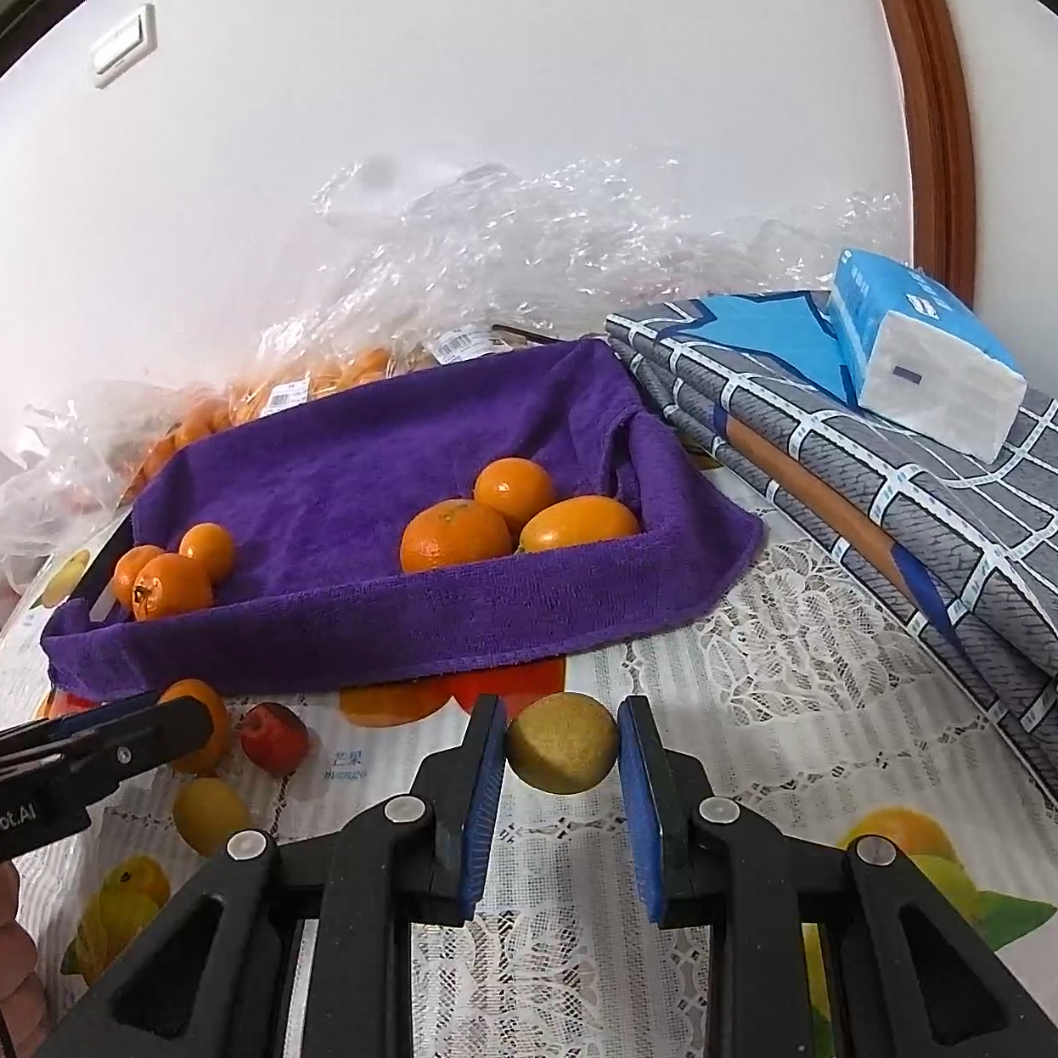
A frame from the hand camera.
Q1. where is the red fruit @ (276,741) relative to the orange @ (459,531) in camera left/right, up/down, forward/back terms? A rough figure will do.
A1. left by 6 centimetres, down by 7 centimetres and back by 4 centimetres

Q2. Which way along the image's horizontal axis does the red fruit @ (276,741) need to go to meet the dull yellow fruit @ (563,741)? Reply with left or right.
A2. right

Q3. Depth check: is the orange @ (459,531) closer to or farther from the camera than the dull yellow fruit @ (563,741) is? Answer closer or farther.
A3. farther

